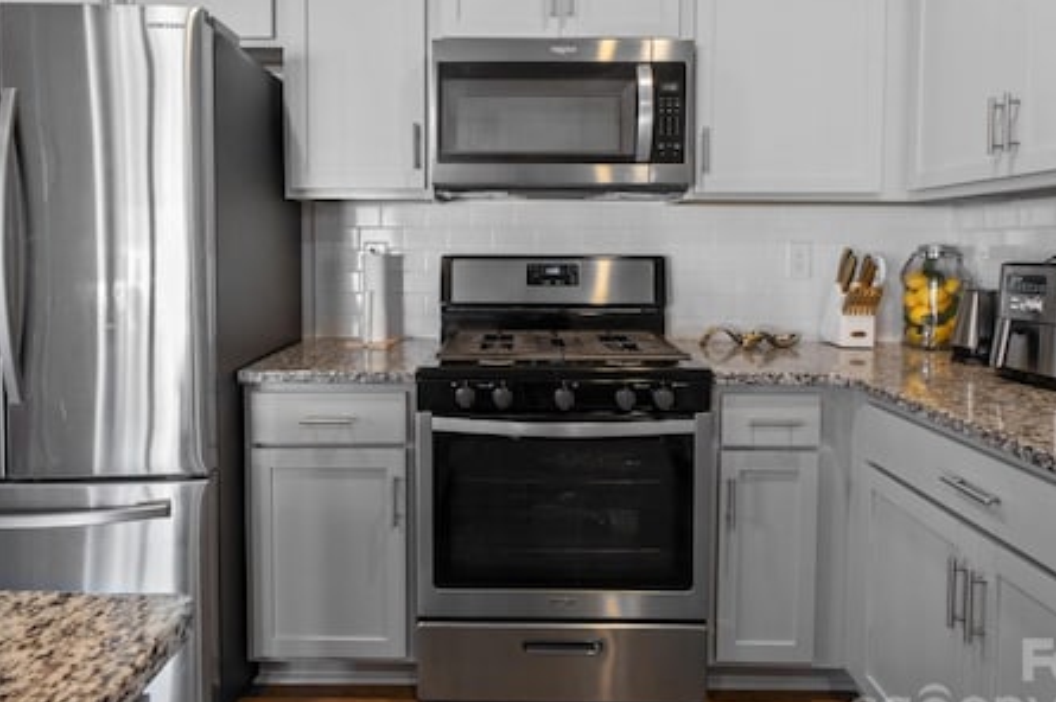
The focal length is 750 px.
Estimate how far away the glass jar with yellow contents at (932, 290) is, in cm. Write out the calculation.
Endpoints: (932, 244), (932, 349)
Physical size ≈ 35.2 cm
Size in pixels = 349 - 244 = 105 px
Depth = focal length · physical size / size in pixels = 750 · 35.2 / 105 = 251.4 cm
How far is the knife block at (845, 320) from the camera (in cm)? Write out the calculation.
Endpoints: (837, 286), (837, 346)
Physical size ≈ 20.3 cm
Size in pixels = 346 - 286 = 60 px
Depth = focal length · physical size / size in pixels = 750 · 20.3 / 60 = 253.8 cm
